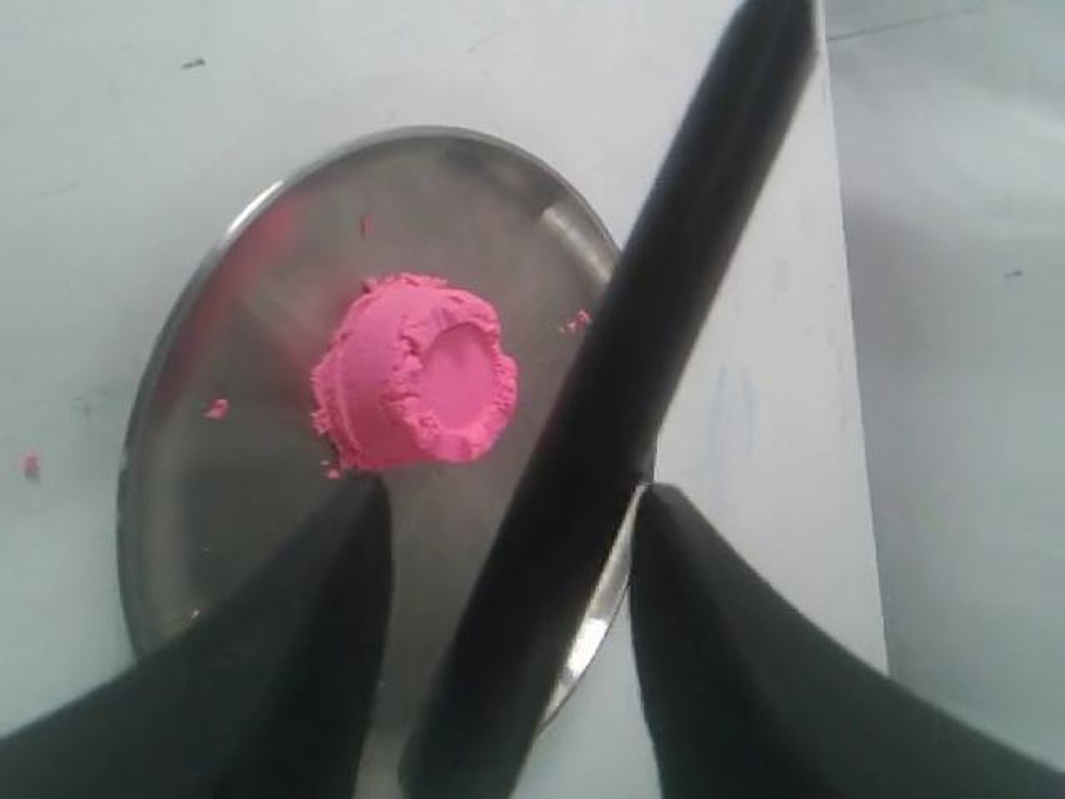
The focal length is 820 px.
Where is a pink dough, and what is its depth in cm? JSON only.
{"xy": [416, 382], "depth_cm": 29.8}
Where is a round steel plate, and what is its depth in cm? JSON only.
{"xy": [456, 207], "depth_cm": 35.9}
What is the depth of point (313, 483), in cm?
30.5
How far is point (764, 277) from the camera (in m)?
0.563
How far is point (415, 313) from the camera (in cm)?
30.4
